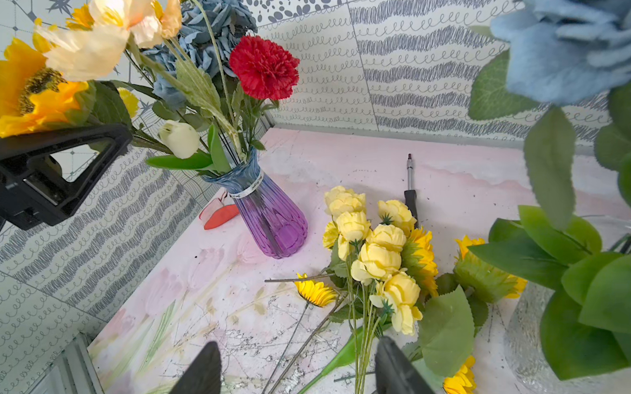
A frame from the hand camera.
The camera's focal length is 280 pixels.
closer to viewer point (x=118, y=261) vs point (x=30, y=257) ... point (x=30, y=257)
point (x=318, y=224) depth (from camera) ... 0.558 m
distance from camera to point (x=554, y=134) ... 0.121 m
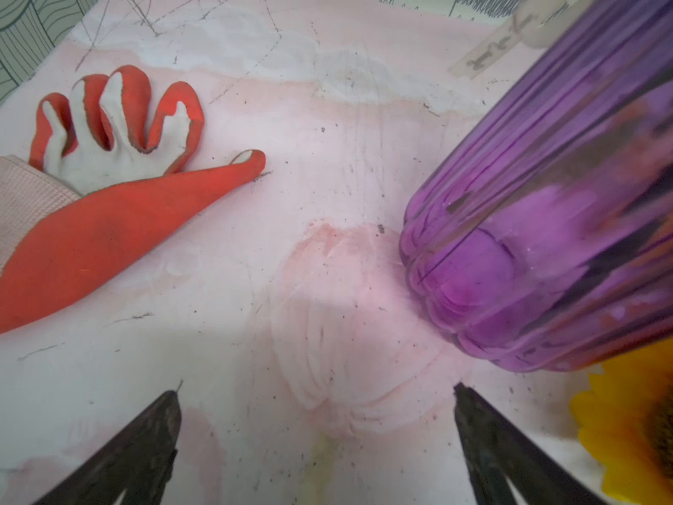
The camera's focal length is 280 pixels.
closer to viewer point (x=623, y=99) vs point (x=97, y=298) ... point (x=623, y=99)
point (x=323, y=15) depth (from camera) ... 0.277 m
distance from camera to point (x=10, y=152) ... 0.151 m
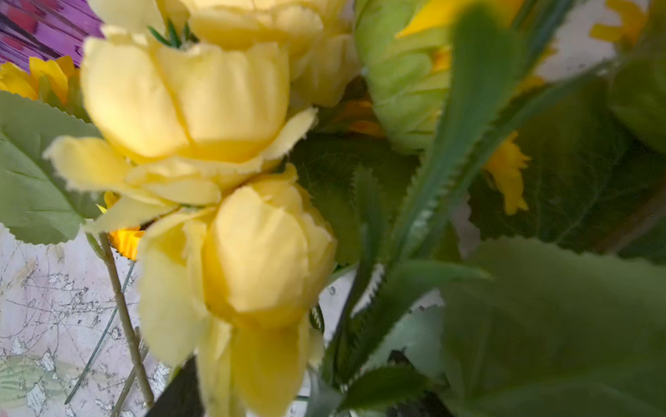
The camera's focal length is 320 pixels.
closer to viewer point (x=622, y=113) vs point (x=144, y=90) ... point (x=144, y=90)
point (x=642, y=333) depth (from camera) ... 0.072 m
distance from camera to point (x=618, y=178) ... 0.113 m
